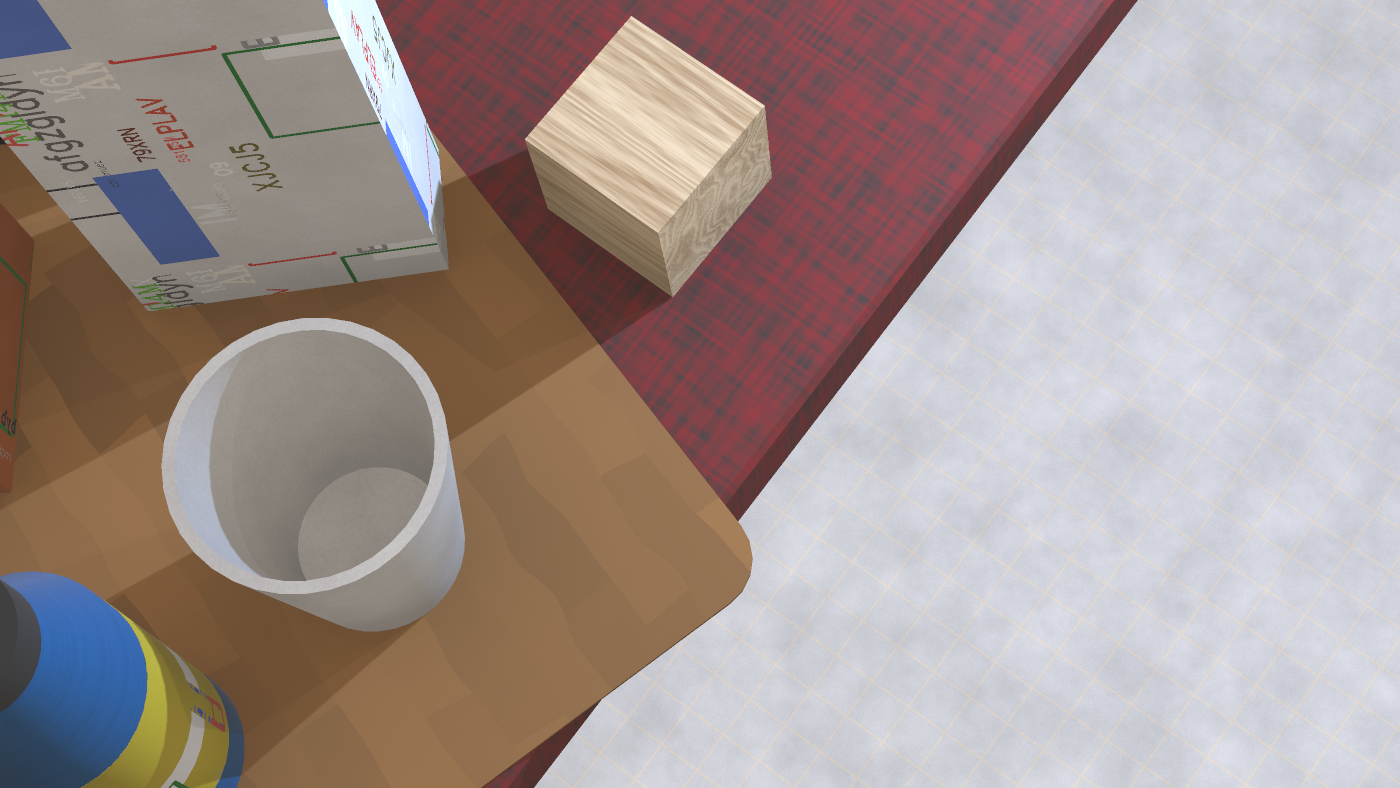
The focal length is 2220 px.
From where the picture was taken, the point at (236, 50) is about 47 centimeters away.
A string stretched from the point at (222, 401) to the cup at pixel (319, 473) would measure 6 centimeters.
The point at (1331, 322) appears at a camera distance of 151 centimeters.
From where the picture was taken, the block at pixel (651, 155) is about 56 centimeters away.
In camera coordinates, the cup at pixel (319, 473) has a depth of 57 centimeters.
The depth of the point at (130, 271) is 57 centimeters.
